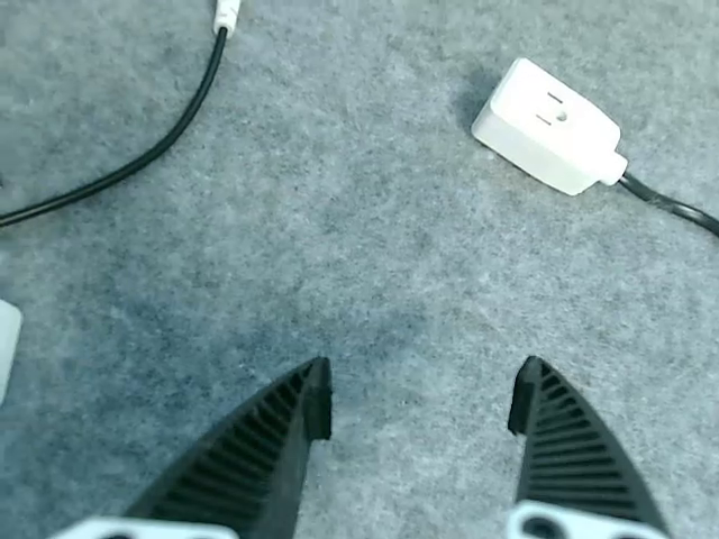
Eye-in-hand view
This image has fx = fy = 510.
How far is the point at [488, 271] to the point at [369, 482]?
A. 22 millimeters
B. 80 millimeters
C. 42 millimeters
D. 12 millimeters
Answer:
B
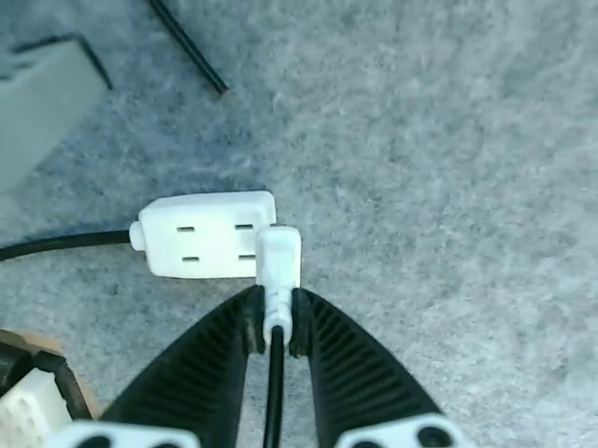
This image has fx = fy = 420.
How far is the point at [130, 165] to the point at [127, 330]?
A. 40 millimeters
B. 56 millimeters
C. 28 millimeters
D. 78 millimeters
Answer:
D
